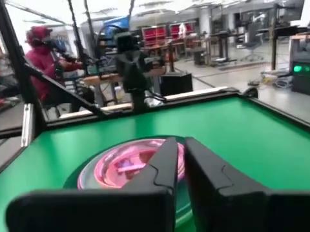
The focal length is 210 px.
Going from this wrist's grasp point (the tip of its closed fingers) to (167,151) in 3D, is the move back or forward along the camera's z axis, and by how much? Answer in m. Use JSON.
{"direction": "back", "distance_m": 0.022}

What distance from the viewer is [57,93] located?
73.0 cm

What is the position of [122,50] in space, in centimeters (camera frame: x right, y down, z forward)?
(-9.1, -18.8, 59.8)

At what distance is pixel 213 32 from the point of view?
16.503 feet

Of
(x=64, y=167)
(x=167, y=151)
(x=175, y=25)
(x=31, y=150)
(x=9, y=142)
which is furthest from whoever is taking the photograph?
(x=175, y=25)

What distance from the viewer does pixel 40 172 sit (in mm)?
481

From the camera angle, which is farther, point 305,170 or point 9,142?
point 9,142

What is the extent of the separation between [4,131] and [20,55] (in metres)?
0.301

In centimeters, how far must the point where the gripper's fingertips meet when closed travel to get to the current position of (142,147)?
32.4

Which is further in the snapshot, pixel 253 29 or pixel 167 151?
pixel 253 29

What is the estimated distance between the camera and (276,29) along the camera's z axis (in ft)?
12.586

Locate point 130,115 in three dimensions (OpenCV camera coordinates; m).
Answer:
(-0.090, -0.001, 0.768)

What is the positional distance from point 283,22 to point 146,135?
15.010 ft

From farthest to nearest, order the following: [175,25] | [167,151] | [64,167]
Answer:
[175,25]
[64,167]
[167,151]

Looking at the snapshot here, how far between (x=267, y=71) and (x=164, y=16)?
2.519 m

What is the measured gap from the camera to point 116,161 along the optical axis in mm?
402

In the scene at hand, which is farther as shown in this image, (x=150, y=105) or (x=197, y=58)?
(x=197, y=58)

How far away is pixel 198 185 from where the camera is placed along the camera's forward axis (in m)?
0.080

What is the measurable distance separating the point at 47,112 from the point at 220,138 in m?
0.642

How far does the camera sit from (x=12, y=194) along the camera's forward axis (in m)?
0.416

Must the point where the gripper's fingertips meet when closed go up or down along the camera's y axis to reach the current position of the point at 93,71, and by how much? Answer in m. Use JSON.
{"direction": "up", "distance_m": 0.508}

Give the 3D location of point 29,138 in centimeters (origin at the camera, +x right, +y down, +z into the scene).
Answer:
(-40.0, 7.1, 67.0)

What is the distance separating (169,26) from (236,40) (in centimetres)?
168.0

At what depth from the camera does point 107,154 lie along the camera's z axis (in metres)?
0.420

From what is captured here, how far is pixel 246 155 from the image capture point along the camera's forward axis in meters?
0.412

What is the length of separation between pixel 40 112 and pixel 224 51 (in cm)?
521.2

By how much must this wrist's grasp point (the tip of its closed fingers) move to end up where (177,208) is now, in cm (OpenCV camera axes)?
(1.7, 10.1, 16.0)
